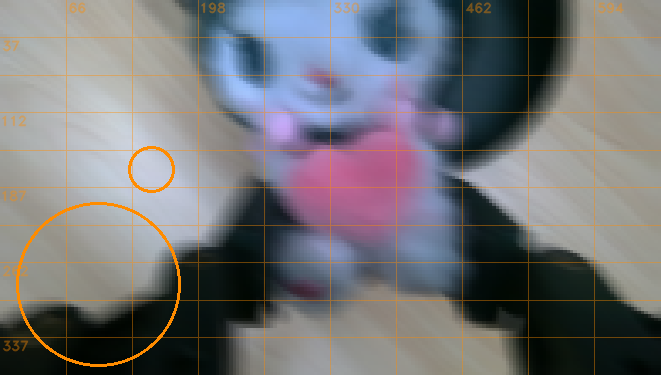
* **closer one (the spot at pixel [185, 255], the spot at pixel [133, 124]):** The spot at pixel [185, 255]
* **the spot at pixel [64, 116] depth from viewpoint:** 18 cm
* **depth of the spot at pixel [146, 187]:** 18 cm
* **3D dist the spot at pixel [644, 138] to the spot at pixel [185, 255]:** 26 cm
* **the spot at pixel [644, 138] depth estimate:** 20 cm
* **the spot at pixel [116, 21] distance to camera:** 18 cm
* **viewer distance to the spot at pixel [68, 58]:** 18 cm
